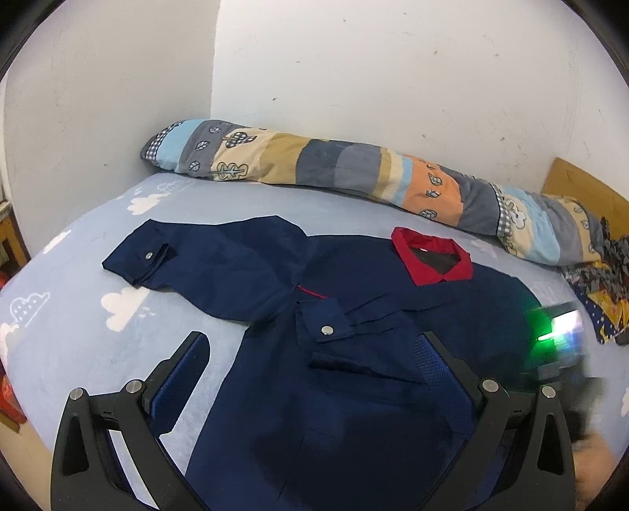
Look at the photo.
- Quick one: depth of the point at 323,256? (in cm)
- 40.7cm
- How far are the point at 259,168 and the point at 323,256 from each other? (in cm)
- 41.7cm
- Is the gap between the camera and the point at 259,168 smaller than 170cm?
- Yes
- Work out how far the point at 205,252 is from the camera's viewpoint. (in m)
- 0.396m
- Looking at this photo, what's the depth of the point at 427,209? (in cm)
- 61.2cm
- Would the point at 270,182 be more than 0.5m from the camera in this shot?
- Yes
